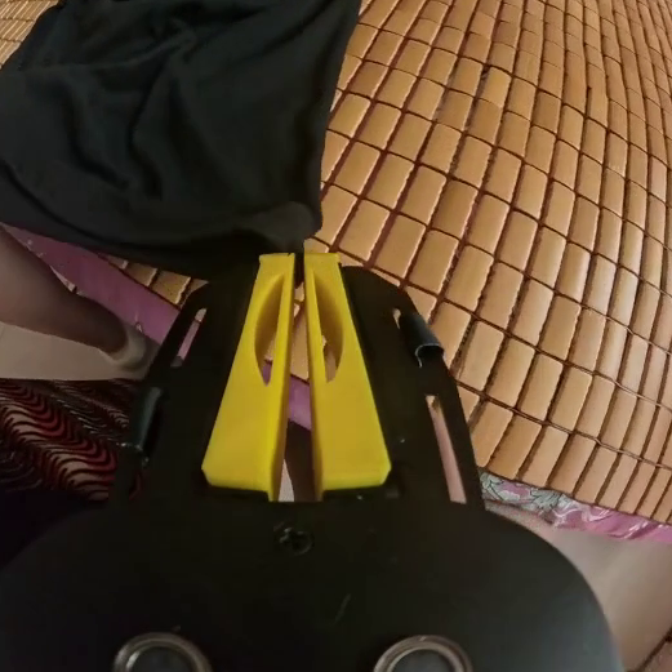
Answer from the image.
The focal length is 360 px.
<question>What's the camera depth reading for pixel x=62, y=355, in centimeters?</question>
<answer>81.4 cm</answer>
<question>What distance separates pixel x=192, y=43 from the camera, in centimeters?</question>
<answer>22.6 cm</answer>
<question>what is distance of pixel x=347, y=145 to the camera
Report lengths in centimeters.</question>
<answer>23.6 cm</answer>
